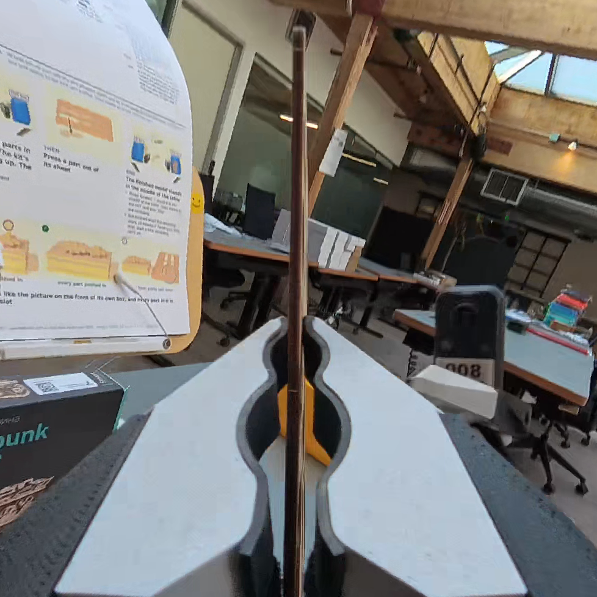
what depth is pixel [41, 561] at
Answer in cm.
It's about 6.4 cm away.
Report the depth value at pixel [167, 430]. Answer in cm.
It's 9.0 cm away.
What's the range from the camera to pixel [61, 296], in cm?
It's roughly 47.7 cm from the lens.
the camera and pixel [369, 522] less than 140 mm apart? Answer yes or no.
Yes.
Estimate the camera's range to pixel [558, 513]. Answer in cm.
Pixel [558, 513] sits about 7.1 cm away.
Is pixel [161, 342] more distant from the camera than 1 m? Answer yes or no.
No.
